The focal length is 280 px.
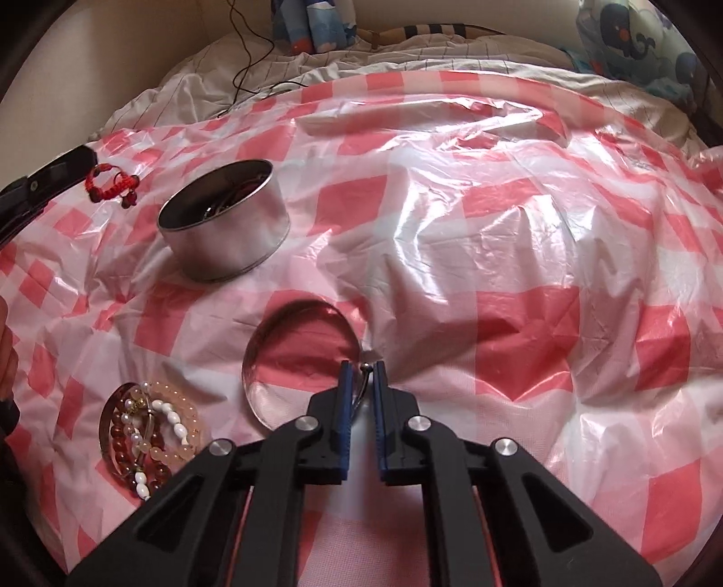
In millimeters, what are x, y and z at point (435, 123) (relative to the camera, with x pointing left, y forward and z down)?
(-82, 258, -202)

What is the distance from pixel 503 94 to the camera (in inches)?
10.55

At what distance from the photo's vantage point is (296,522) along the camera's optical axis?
47 millimetres

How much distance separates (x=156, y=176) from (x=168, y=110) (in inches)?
13.91

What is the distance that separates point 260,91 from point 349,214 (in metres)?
0.593

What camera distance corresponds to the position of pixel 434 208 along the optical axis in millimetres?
163

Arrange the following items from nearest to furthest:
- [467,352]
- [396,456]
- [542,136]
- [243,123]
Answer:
[396,456] → [467,352] → [542,136] → [243,123]

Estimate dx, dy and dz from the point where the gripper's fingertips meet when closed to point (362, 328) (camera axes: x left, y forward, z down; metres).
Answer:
(0.001, 0.002, -0.024)

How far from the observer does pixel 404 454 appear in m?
0.070

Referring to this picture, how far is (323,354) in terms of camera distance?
13.0 centimetres

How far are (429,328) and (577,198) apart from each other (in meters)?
0.140

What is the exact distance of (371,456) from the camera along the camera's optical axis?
0.100 m

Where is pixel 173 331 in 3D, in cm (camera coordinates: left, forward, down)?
(12.0, 14.6, 1.8)

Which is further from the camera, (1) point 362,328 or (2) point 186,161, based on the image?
(2) point 186,161

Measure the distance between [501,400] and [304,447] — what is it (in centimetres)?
7.6

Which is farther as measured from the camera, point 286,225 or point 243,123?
point 243,123

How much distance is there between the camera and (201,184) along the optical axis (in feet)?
0.647

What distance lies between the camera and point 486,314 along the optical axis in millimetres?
113

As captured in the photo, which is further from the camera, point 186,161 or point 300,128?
point 186,161

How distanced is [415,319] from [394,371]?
0.083ft

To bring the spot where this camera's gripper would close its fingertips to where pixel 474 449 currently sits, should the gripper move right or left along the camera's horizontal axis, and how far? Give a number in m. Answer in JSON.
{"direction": "right", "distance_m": 0.032}

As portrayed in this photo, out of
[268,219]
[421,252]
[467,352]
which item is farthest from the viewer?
[268,219]

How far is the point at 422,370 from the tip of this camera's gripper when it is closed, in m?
0.028

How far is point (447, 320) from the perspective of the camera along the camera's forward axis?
11.8 cm

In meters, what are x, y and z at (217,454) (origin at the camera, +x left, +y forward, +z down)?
(0.040, 0.061, 0.042)

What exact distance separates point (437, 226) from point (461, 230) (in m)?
0.014

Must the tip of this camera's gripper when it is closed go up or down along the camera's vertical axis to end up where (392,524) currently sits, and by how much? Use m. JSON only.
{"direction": "down", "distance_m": 0.047}
